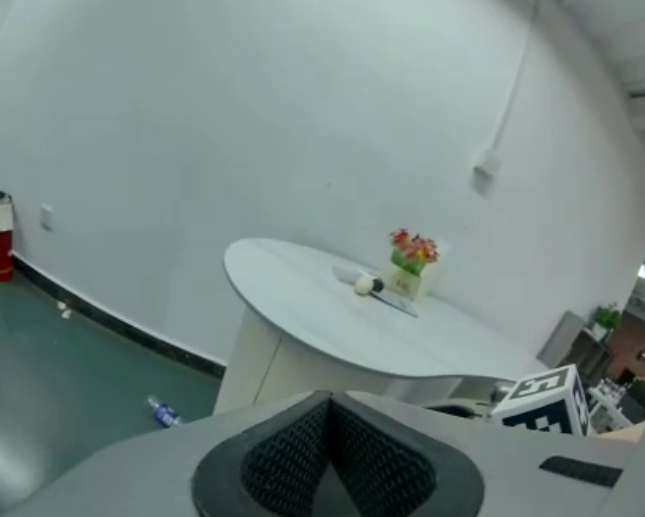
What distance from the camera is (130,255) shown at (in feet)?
2.722

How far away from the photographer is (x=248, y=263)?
16.96 inches

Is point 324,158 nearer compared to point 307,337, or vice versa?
point 307,337

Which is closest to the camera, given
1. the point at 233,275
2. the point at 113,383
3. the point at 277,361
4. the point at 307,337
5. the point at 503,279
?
the point at 307,337

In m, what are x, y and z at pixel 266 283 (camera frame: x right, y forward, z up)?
(-0.092, 0.383, -0.041)

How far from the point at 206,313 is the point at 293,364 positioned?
2.201ft

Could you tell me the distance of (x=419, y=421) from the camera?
0.075 meters

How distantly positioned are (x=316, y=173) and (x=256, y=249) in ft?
1.300

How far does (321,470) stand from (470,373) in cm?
41.2

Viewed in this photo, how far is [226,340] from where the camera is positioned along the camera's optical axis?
92.7cm

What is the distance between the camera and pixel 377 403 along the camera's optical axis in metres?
0.093

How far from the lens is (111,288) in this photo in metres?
0.859

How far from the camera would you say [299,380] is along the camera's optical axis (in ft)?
1.235

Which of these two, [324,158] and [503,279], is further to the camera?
[503,279]

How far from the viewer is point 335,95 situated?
735 mm

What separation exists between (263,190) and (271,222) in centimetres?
11.3

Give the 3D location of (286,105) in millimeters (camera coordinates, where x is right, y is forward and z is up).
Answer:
(-119, 736, 520)

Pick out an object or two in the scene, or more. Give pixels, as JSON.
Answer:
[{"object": "fire extinguisher", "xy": [2, 234]}]
